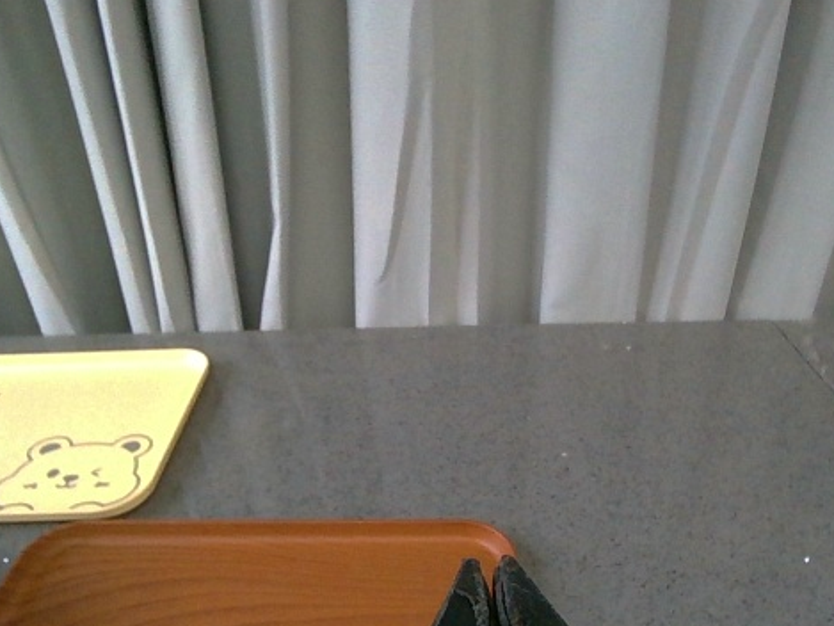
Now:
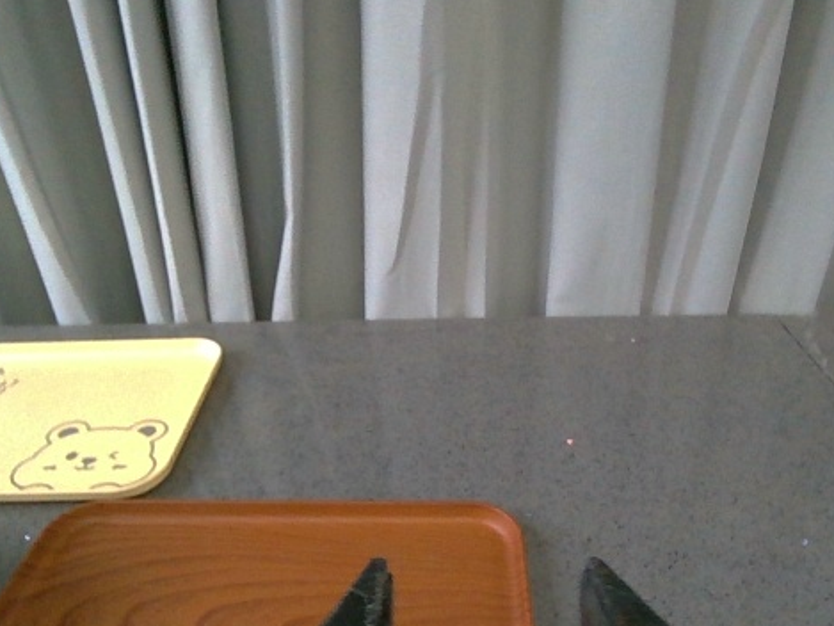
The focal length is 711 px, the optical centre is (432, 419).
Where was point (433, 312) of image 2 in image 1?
[424, 319]
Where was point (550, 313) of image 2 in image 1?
[544, 321]
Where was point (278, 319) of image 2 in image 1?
[267, 328]
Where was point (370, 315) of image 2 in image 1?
[361, 324]
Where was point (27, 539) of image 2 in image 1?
[5, 562]
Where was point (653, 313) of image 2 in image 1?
[649, 320]
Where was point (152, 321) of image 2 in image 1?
[137, 330]
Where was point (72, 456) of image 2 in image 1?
[53, 473]
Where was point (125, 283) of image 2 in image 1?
[110, 292]
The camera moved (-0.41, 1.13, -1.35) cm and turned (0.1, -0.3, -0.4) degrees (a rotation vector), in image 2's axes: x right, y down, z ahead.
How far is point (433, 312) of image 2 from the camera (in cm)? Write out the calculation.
Match in image 1: (424, 319)
Lens distortion: small
Without the rotation = (424, 319) rotated by (-0.1, 0.3, 0.4) degrees = (428, 320)
Shift in y = 320 - 312 = 8 px, too small to triangulate
Depth ≈ 71.0 cm
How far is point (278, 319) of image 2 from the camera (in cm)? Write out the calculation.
Match in image 1: (267, 328)
Lens distortion: small
Without the rotation = (267, 328) rotated by (-0.1, 0.3, 0.4) degrees = (272, 328)
Shift in y = 328 - 319 = 9 px, too small to triangulate
Depth ≈ 72.0 cm
